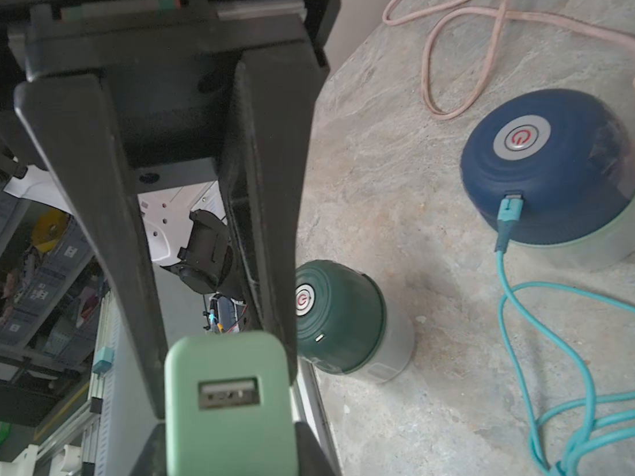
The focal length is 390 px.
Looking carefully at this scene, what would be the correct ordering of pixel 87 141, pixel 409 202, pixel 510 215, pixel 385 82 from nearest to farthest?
pixel 87 141
pixel 510 215
pixel 409 202
pixel 385 82

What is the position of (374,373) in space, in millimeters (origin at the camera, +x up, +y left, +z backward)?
(-113, -45, -375)

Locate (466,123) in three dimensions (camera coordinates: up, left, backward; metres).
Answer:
(0.115, -0.150, -0.455)

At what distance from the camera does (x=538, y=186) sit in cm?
26.4

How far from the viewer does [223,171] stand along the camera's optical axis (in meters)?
0.150

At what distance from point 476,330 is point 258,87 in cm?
31.7

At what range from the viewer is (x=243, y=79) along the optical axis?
107 mm

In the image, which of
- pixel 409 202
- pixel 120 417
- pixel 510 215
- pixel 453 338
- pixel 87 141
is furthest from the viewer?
pixel 120 417

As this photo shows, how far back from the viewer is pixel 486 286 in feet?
1.237

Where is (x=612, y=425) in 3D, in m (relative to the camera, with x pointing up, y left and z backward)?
(-0.108, -0.177, -0.298)

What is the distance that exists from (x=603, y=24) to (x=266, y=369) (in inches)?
18.14

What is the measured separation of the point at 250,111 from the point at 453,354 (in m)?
0.321

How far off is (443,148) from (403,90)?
11.8 centimetres

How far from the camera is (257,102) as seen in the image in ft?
0.352

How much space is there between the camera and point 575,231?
0.928ft

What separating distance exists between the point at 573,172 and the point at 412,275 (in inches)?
7.42

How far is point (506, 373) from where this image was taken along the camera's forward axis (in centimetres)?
34.3

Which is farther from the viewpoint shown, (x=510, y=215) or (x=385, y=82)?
(x=385, y=82)

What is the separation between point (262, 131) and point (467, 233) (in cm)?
33.4

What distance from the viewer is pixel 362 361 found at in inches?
13.62

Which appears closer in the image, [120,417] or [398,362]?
[398,362]

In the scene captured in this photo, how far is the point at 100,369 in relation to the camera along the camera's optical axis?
31.73 inches
